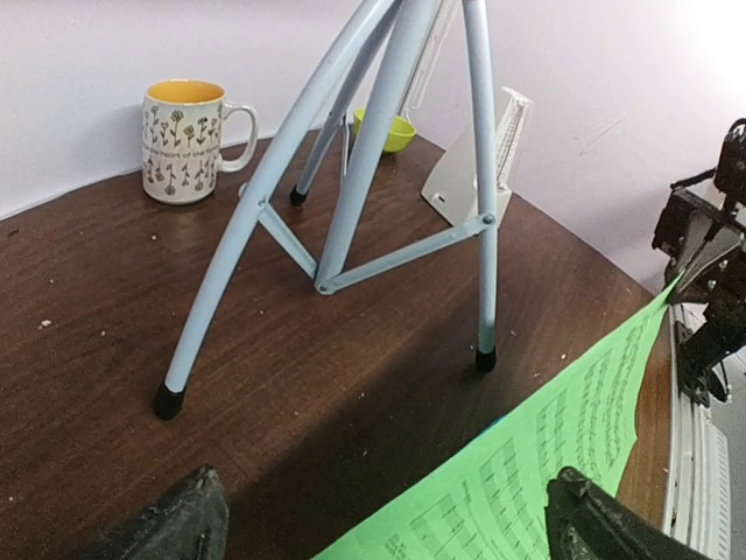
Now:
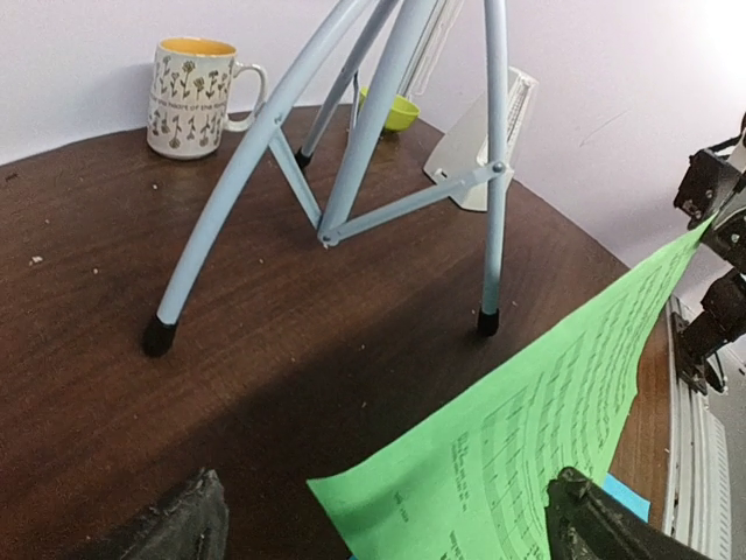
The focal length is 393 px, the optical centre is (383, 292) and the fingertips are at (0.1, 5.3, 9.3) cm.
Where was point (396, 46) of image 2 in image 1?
[386, 84]
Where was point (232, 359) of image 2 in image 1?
[239, 417]
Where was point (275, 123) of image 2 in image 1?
[260, 204]
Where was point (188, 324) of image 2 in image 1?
[195, 384]
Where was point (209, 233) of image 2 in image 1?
[211, 300]
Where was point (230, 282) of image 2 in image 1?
[232, 338]
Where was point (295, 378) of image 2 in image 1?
[299, 432]
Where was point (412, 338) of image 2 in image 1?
[410, 382]
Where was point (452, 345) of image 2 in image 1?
[451, 384]
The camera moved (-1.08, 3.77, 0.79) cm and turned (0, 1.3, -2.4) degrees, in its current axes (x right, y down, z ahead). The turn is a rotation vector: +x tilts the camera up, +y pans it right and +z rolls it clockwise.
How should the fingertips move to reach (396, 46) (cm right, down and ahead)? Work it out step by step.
In image 1: (386, 84)
Lens distortion: too large to triangulate
Depth: about 21.6 cm
Right of the camera: about 0.9 cm
Down from the camera: about -15.6 cm
From the fingertips = (right, down, depth) - fingertips = (0.9, -15.6, 21.6) - (0.1, 5.3, 9.3) = (0.8, -20.9, 12.3) cm
Would closing now pinch that exact spot? no
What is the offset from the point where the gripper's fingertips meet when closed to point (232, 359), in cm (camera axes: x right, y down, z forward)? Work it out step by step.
In image 1: (239, 417)
Lens distortion: too large to triangulate
Depth: about 23.8 cm
Right of the camera: about -9.7 cm
Down from the camera: about 4.4 cm
From the fingertips = (right, down, depth) - fingertips = (-9.7, 4.4, 23.8) - (0.1, 5.3, 9.3) = (-9.8, -0.9, 14.5) cm
Would closing now pinch that exact spot? no
